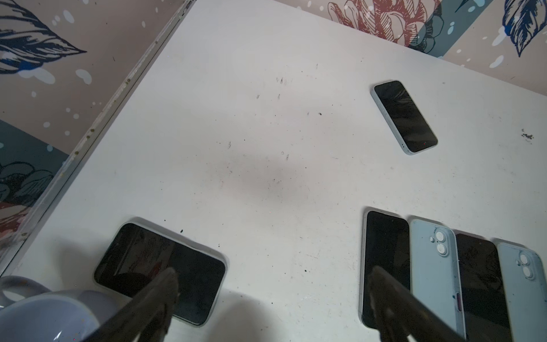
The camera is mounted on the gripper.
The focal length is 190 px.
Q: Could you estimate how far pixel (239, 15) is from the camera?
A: approx. 42.4 cm
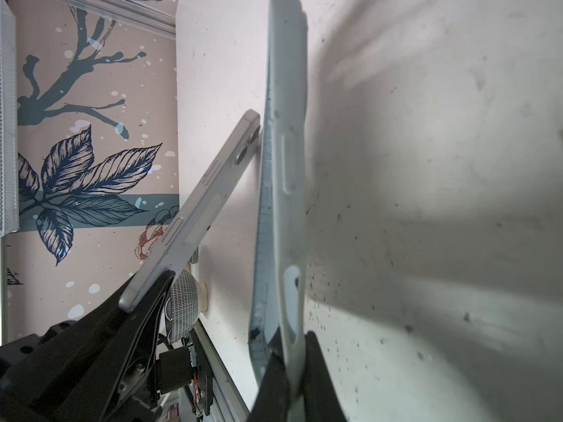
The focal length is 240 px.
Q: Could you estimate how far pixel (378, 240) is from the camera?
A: approx. 11.0 cm
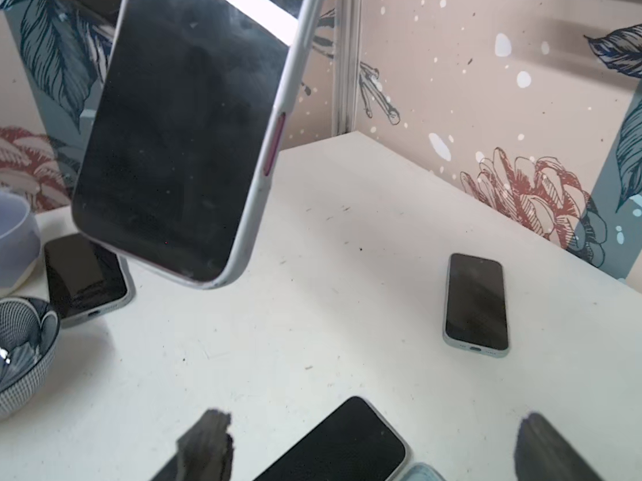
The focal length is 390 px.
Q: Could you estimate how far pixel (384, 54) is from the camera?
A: approx. 75.9 cm
